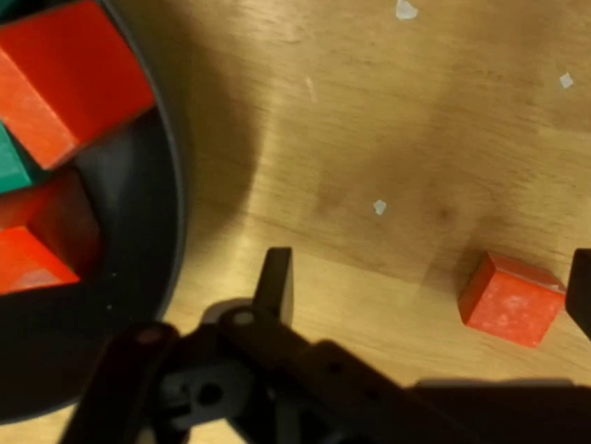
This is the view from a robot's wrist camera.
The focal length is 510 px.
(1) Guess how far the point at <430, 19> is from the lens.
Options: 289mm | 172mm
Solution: 172mm
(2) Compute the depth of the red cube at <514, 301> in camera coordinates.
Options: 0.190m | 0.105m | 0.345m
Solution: 0.190m
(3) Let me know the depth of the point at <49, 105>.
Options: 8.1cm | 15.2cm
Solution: 15.2cm
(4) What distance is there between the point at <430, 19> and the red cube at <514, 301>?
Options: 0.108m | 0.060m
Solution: 0.108m
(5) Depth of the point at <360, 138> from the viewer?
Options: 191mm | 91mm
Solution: 191mm
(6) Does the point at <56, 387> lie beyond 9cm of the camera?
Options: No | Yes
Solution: Yes
